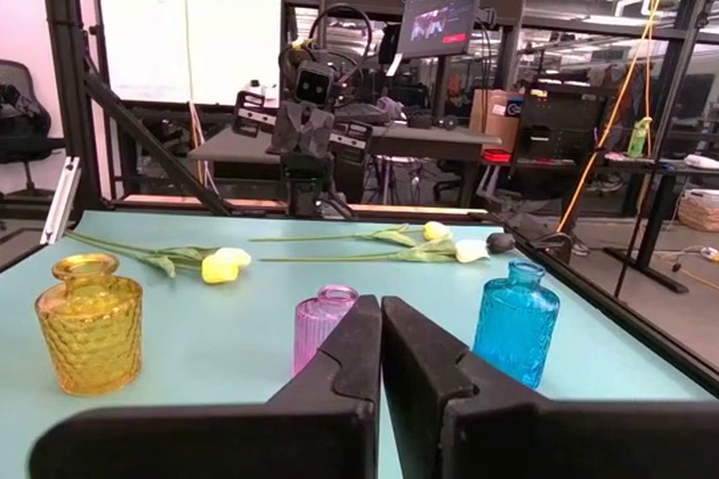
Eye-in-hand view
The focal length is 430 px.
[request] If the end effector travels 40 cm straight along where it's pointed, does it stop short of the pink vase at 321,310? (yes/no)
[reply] No
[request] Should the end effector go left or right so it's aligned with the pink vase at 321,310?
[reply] Left
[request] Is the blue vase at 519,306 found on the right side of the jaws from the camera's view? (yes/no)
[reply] Yes
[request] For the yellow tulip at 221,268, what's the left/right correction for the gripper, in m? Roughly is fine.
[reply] 0.16 m left
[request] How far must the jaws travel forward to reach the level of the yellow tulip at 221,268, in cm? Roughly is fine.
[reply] 38 cm
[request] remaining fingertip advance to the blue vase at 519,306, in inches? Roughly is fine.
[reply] 9 in
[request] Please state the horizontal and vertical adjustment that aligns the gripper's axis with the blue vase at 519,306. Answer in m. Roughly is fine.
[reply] 0.13 m right, 0.12 m down
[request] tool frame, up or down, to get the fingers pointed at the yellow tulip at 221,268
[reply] Down
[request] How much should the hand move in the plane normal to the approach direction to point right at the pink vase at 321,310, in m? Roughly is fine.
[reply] 0.03 m left, 0.12 m down
